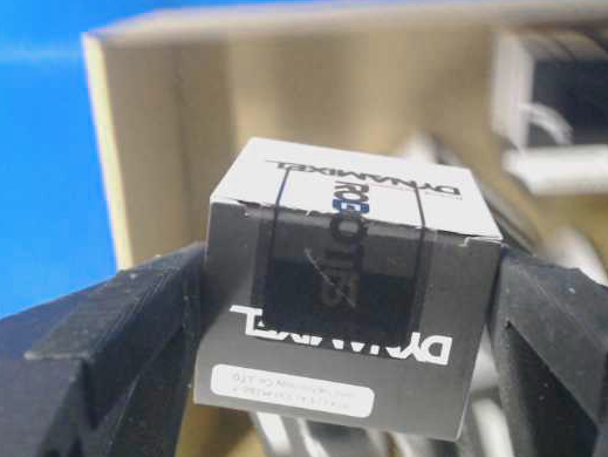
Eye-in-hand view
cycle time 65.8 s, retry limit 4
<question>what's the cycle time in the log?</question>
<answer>65.8 s</answer>
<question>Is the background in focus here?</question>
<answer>No, the background is blurry while the held box is fairly sharp.</answer>
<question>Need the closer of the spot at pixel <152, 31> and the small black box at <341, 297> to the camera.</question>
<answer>small black box at <341, 297></answer>
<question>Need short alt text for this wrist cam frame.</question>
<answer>Gripper holding a Dynamixel box above an open bin</answer>
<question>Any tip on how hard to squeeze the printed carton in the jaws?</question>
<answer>Gently, so it doesn't get crushed</answer>
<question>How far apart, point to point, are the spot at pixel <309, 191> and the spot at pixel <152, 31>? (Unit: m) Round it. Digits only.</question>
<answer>0.14</answer>
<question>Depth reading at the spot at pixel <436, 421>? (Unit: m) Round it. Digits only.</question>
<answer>0.15</answer>
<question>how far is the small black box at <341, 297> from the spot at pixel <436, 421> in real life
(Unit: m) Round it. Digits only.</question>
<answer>0.03</answer>
